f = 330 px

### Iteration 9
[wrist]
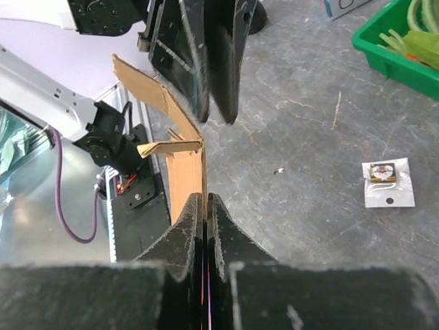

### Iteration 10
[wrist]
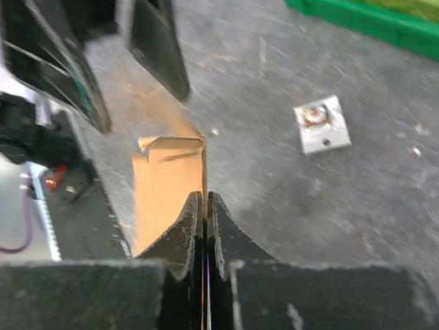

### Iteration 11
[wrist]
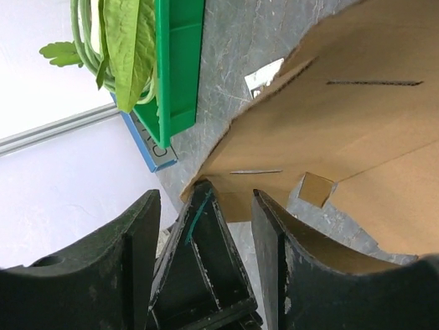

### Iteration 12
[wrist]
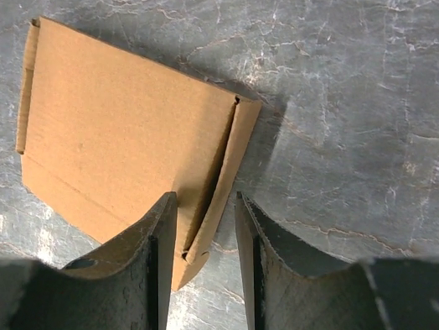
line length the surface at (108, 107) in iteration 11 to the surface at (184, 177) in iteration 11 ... 0.414 meters.
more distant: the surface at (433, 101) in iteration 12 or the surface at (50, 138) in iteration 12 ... The surface at (50, 138) in iteration 12.
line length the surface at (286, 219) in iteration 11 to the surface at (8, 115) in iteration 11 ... 0.823 meters.
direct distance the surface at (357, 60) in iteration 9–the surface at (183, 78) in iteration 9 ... 0.372 meters.
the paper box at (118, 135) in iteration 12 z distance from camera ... 0.160 meters.
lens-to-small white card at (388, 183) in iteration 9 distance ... 0.397 meters.
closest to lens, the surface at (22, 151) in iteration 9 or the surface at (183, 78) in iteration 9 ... The surface at (183, 78) in iteration 9.
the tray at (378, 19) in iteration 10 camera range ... 0.339 meters.
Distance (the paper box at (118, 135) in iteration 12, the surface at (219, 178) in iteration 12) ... 0.056 meters.
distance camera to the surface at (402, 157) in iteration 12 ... 0.136 meters.
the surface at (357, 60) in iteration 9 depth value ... 0.517 meters.
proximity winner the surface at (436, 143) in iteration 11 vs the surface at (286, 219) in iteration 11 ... The surface at (286, 219) in iteration 11.
